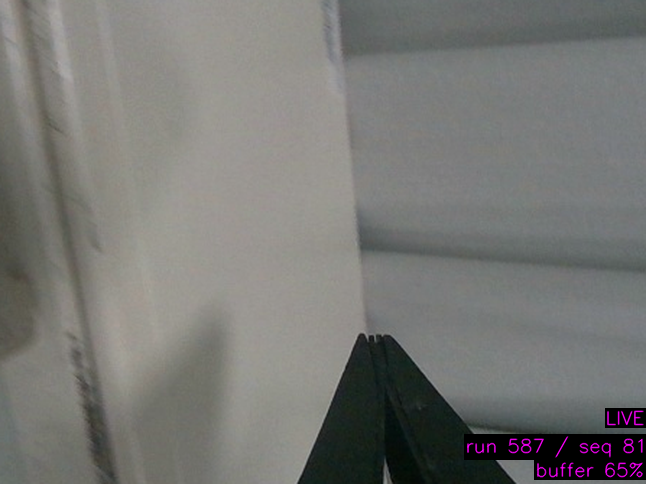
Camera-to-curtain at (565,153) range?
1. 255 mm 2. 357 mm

1

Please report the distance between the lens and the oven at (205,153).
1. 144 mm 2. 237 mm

1

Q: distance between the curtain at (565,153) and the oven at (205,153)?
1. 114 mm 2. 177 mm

2

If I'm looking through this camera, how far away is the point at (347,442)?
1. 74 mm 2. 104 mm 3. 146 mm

1

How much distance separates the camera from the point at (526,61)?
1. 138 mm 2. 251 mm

2

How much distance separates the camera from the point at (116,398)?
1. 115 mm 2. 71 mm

1

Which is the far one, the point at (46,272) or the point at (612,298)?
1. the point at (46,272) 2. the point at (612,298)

2

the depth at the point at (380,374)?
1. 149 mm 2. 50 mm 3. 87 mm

3

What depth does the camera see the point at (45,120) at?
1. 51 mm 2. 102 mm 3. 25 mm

2

